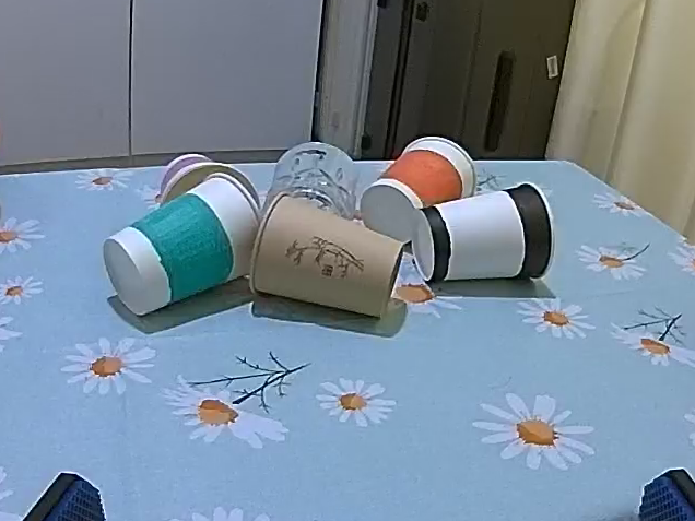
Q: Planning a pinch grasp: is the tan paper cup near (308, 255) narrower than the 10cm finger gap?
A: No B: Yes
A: B
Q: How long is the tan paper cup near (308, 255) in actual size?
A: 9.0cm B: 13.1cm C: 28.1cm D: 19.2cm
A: A
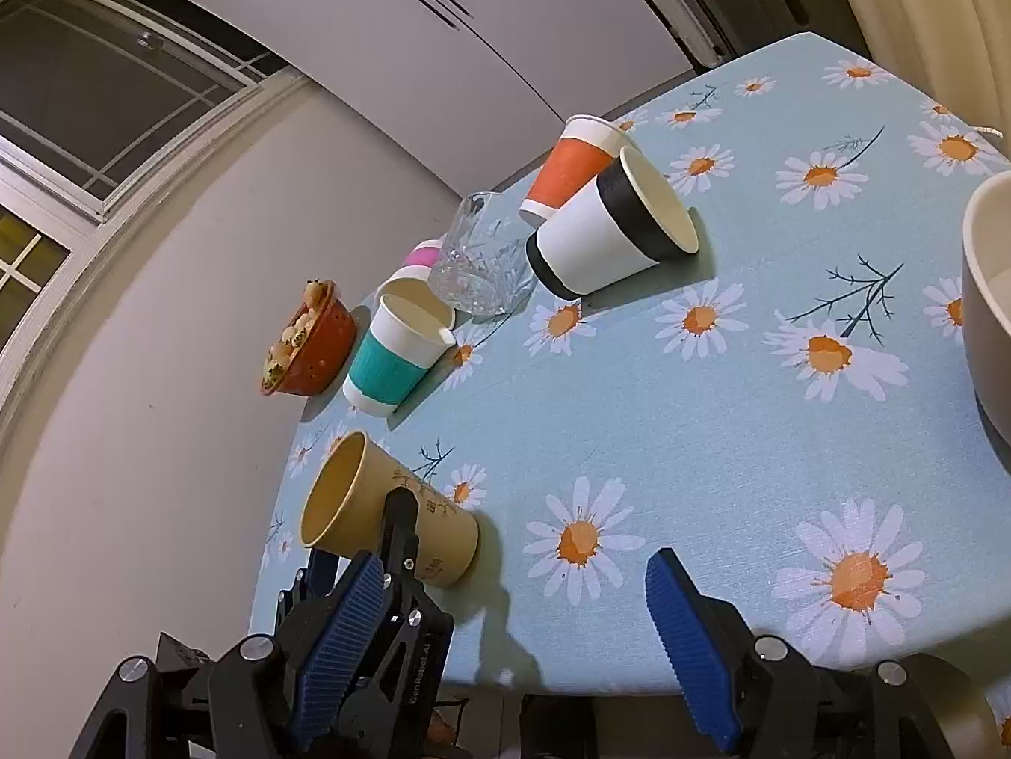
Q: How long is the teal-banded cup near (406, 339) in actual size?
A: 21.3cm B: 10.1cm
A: B
